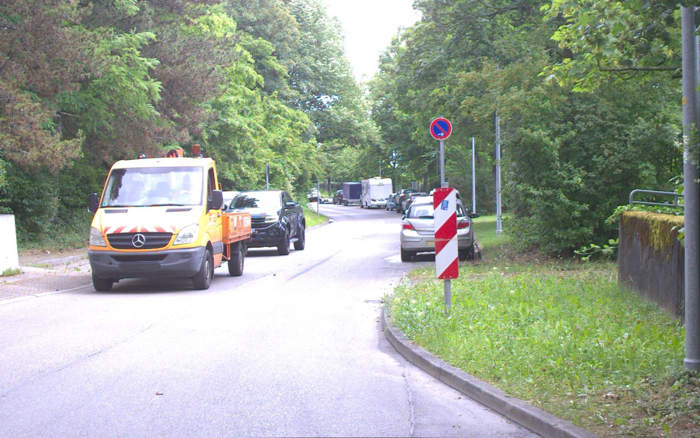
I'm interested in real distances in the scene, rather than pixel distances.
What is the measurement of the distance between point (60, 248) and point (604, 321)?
2409cm

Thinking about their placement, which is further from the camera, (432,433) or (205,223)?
(205,223)

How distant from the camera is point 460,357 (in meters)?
10.9

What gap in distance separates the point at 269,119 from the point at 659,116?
33.0 metres

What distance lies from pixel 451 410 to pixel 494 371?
0.79 metres

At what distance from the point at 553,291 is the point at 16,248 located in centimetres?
1144

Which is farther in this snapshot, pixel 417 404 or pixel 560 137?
pixel 560 137

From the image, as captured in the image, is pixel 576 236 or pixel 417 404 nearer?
pixel 417 404

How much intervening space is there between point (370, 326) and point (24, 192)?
2186 cm

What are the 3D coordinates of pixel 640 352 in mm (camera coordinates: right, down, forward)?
(2471, 1148, 10529)

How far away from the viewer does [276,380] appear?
35.0 ft

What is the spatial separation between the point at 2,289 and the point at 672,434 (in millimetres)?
14984

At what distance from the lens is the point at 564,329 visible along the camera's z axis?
39.5 feet

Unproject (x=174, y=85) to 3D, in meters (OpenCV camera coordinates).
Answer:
(-5.37, -3.96, 38.75)

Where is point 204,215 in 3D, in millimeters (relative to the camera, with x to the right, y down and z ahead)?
(-2421, 23, 21134)

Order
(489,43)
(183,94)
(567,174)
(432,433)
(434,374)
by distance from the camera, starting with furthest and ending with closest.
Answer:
(183,94)
(489,43)
(567,174)
(434,374)
(432,433)

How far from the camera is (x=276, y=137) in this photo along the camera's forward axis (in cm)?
5723

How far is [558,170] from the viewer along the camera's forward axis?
75.6ft

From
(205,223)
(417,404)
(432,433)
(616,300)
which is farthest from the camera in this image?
(205,223)

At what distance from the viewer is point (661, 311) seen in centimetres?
1361

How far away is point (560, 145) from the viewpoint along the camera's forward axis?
73.5 ft

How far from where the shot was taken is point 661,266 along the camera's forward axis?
1400 centimetres

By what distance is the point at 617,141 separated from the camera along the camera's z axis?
75.0 feet
